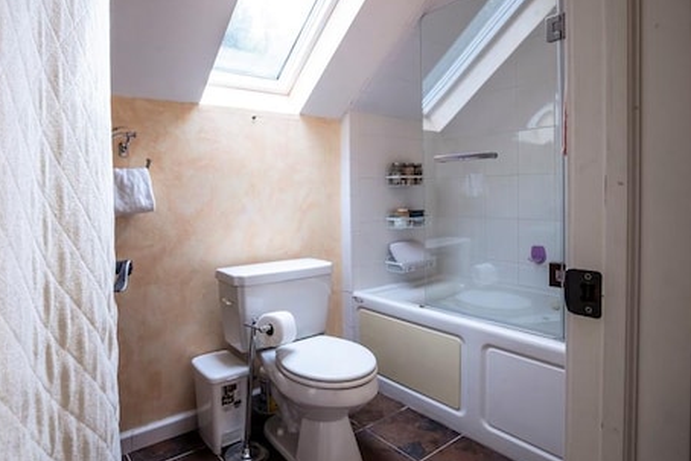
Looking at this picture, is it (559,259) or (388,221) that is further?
(388,221)

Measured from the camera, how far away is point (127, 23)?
1.33 m

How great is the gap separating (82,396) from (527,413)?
169cm

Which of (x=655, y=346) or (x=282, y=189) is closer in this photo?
(x=655, y=346)

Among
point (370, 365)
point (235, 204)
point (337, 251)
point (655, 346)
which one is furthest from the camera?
point (337, 251)

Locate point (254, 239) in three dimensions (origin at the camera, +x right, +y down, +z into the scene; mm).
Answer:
(-488, 43, 2022)

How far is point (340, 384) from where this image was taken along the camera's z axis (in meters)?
1.50

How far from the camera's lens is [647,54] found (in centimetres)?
60

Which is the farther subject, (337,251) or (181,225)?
(337,251)

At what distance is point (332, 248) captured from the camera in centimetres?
240

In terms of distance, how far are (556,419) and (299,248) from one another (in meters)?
1.36

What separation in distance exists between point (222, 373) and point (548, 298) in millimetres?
1531

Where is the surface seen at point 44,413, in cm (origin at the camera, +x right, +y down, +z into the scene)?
(-39, 24, 48)

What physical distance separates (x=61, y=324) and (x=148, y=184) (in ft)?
3.65

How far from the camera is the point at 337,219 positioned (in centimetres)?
242

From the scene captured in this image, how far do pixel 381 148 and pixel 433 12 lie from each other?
819 millimetres

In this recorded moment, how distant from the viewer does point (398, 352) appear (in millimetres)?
2198

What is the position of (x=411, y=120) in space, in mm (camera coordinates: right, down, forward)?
(419, -737, 2637)

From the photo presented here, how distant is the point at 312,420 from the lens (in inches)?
62.9

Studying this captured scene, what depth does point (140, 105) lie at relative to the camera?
1599 millimetres

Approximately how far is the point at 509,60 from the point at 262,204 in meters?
1.49

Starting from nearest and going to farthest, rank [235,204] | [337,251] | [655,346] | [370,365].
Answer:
[655,346]
[370,365]
[235,204]
[337,251]

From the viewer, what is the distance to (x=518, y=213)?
2.18m
